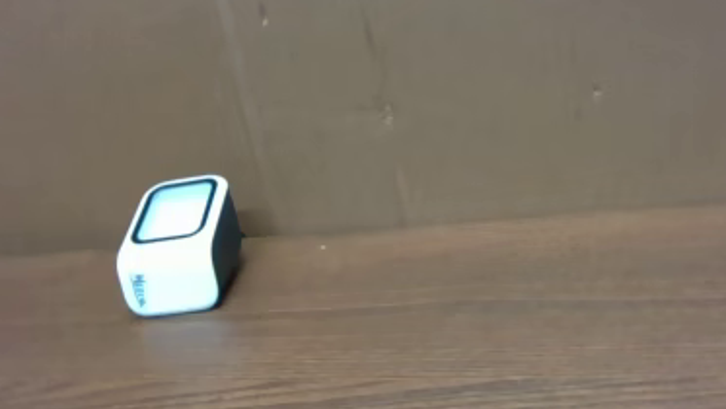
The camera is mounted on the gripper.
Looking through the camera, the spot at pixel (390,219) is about 0.671 meters away.
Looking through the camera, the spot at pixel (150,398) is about 0.456 meters away.
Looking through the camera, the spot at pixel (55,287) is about 0.694 meters away.
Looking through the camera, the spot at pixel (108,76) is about 0.695 meters away.
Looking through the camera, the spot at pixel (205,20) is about 0.640 meters away.
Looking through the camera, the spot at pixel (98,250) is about 0.777 meters away.
